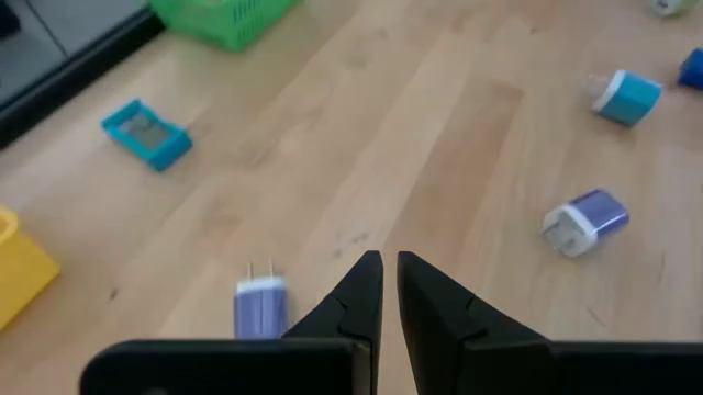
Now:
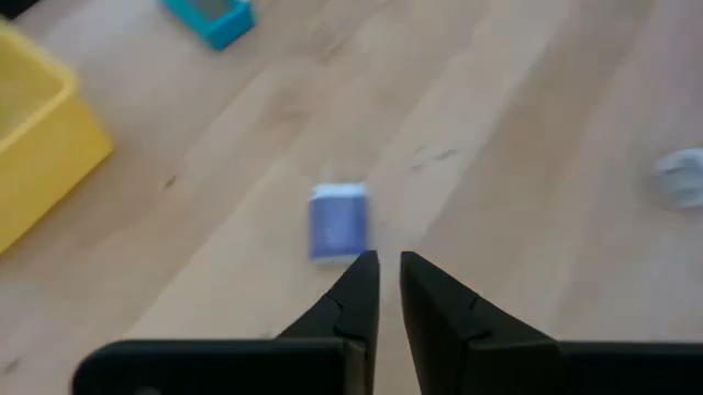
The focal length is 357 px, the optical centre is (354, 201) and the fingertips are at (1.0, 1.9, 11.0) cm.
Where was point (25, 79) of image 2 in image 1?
out of view
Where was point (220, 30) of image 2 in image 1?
[160, 155]
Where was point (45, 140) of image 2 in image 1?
out of view
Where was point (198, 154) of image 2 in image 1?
[139, 265]
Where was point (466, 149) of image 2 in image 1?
[379, 230]
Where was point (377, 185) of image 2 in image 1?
[301, 273]
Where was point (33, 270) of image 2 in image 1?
out of view
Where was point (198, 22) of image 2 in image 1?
[141, 151]
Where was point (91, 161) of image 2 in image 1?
[35, 286]
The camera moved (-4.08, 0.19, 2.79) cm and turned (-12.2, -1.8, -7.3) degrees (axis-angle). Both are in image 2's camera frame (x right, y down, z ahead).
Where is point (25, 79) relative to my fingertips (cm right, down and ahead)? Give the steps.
In image 1: out of view, so can't triangulate
Depth by eye: about 20.0 cm
Right of the camera: about -18.6 cm
Down from the camera: about -6.9 cm
Offset = (right, down, depth) - fingertips = (-18.6, -6.9, 20.0) - (1.0, 1.9, 11.0) = (-19.6, -8.8, 9.0) cm
Between the fingers? no
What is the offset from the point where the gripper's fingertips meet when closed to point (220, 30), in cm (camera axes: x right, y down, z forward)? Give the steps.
In image 1: (160, 155)
Lens distortion: small
Without the rotation = (160, 155) rotated by (12.2, 1.8, 7.3) degrees = (176, 51)
Shift in x = 176 - 220 = -44 px
Pixels from centre = 176 - 354 = -178 px
Depth = (focal length * move right - pixels from centre * move ahead) / shift = (357 * (-4.08) - (-178) * 2.79) / (-44) = (-1456.56 - (-496.62)) / (-44) = -959.94 / (-44) = 21.8 cm
Right of the camera = (x - centre x) * depth / focal length = (220 - 354) * 21.8 / 357 = -8.2 cm
Down from the camera = (y - centre y) * depth / focal length = (30 - 201) * 21.8 / 357 = -10.4 cm
Offset = (right, down, depth) - fingertips = (-8.2, -10.4, 21.8) - (1.0, 1.9, 11.0) = (-9.2, -12.3, 10.8) cm
Between the fingers? no
